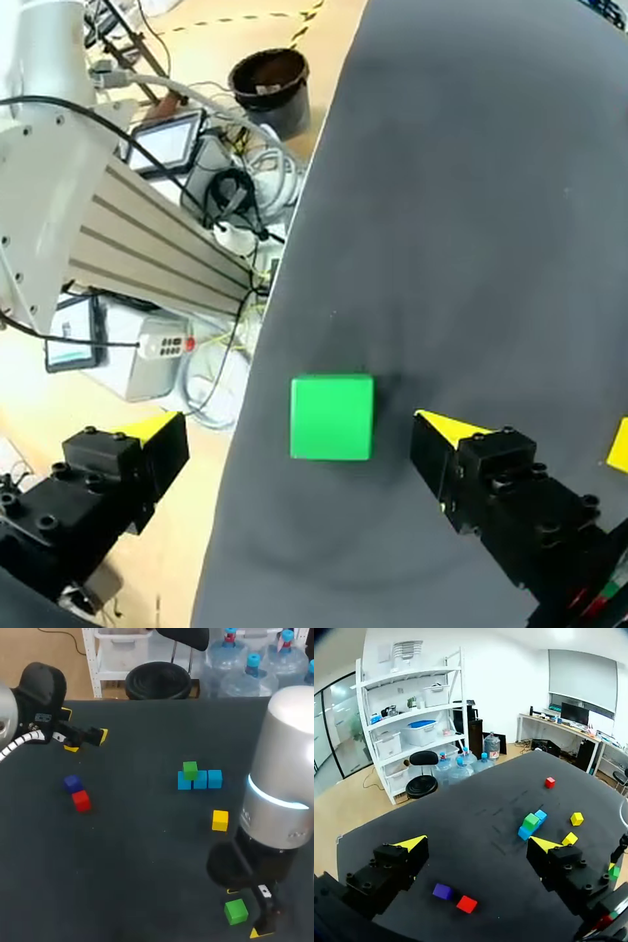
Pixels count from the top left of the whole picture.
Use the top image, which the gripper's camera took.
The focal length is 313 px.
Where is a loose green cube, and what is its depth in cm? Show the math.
Pixel: (330, 416)
Edge pixels: (291, 417), (374, 417)
Size in pixels = 374 - 291 = 83 px
Physical size: about 2.9 cm
Distance = focal length * physical size / size in pixels = 313 * 2.9 / 83 = 10.9 cm
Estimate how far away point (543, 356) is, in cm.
12.1
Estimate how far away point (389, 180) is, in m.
0.14
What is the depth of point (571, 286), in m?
0.12
